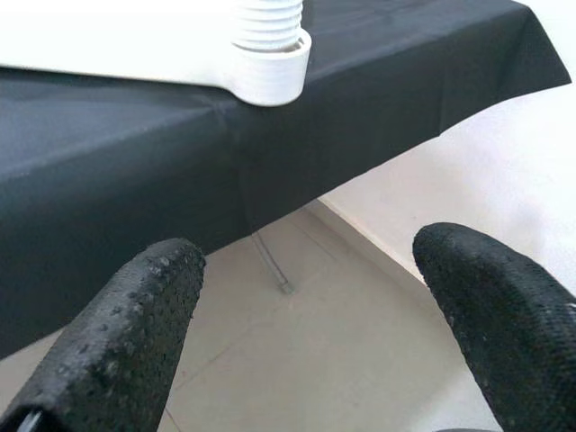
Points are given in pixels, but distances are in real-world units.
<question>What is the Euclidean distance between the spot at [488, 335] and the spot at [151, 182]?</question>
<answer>Straight line: 234 millimetres.</answer>
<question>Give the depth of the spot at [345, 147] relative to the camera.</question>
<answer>About 356 millimetres.</answer>
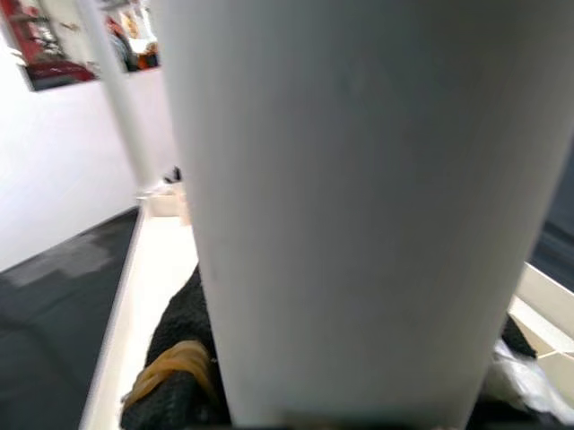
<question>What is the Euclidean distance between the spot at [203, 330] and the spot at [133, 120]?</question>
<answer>Straight line: 472 millimetres.</answer>
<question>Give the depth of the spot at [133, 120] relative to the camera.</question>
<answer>About 480 millimetres.</answer>
